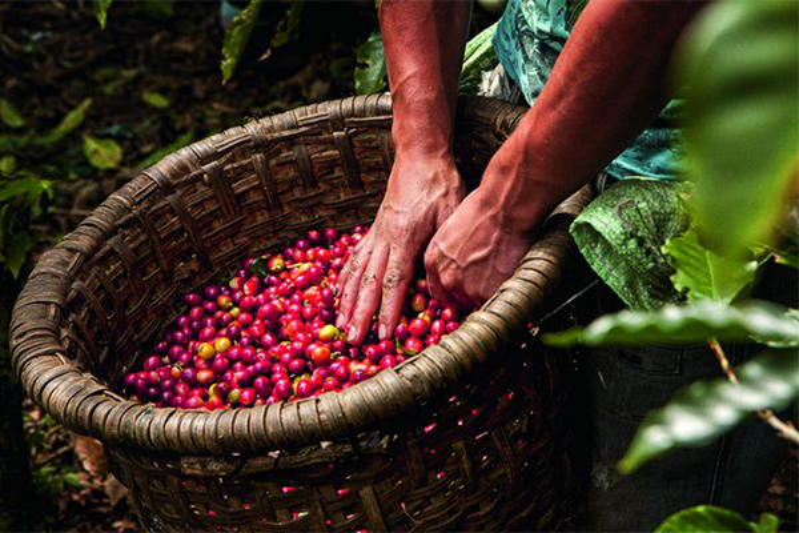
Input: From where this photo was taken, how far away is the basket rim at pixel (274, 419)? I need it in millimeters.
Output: 1111 mm
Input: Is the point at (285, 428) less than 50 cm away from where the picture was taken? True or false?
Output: False
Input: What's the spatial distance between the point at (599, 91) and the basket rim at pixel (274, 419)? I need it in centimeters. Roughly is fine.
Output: 40 cm
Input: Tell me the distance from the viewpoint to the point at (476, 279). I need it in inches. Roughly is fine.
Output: 51 in
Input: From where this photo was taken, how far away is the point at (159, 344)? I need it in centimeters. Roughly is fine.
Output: 151 cm
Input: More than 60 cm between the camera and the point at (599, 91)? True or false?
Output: True
